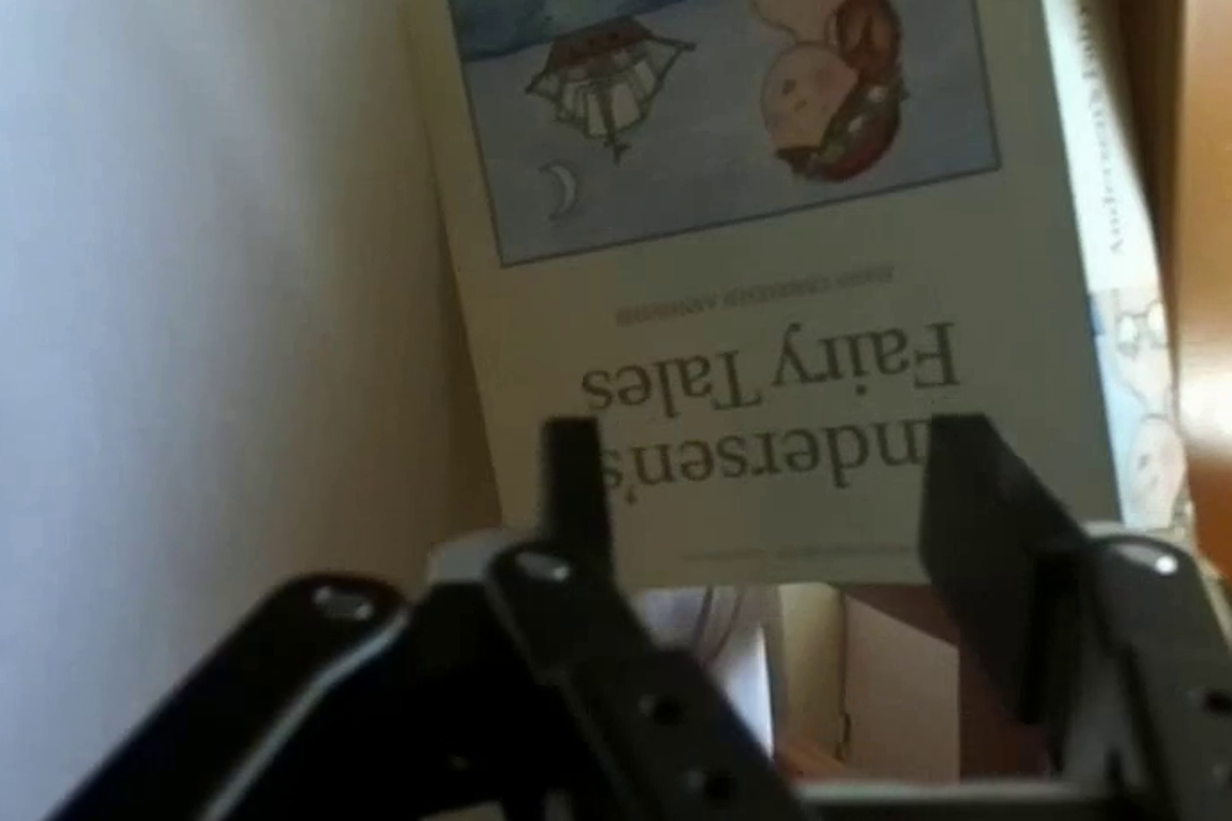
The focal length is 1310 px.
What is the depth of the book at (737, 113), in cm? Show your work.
Actual span ~ 13.2 cm
Edge pixels: (434, 162), (1111, 54)
Span in pixels = sqrt((1111 - 434)**2 + (162 - 54)**2) = 686 px
Depth = focal length * actual span / span in pixels = 1310 * 13.2 / 686 = 25.2 cm
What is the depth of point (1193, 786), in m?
0.088
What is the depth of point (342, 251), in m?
0.271
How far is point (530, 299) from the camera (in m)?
0.276
